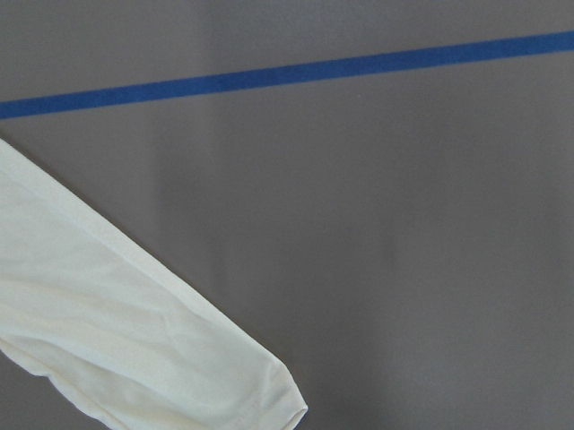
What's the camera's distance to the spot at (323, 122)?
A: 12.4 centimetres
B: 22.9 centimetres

B

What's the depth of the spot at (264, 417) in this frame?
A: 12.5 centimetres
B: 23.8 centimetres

B

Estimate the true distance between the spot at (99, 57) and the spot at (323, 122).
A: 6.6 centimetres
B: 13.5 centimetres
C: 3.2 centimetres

B

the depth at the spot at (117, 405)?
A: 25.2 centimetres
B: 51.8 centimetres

A

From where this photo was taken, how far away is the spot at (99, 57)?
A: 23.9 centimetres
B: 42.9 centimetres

A

